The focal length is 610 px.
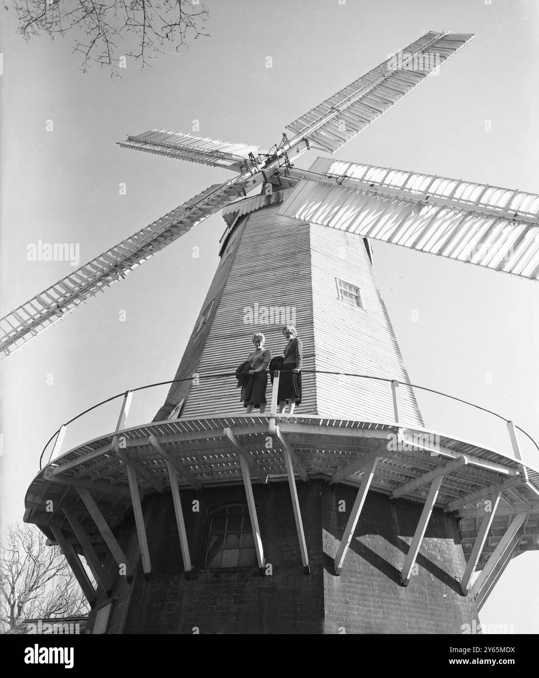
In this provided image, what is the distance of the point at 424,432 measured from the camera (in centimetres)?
896

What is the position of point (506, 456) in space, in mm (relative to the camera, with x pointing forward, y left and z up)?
(9570, -3732, -1856)

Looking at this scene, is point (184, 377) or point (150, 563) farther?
point (184, 377)

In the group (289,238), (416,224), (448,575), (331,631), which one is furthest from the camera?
(289,238)

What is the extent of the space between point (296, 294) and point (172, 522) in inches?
211

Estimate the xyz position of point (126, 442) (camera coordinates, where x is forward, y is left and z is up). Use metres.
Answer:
(9.23, 2.18, -1.58)

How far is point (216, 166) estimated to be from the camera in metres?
20.3

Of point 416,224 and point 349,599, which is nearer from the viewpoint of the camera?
point 349,599

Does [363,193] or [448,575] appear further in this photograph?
[363,193]

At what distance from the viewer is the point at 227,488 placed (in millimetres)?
10250

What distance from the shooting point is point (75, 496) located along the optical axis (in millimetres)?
11539

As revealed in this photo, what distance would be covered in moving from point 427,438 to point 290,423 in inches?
83.3

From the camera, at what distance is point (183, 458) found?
989cm

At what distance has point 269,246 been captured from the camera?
14.9 meters

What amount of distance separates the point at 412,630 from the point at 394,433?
9.98 feet

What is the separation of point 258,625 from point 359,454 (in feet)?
9.47

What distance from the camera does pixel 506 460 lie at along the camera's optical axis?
9.76 m

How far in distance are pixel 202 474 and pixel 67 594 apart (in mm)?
21442

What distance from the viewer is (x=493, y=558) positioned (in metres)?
10.4

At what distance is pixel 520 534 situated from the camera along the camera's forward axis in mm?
12062

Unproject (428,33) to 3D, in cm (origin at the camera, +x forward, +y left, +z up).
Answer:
(2033, -531, 1021)

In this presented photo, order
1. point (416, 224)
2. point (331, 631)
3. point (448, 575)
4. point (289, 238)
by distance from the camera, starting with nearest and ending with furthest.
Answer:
point (331, 631), point (448, 575), point (416, 224), point (289, 238)

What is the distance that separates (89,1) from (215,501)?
747 cm
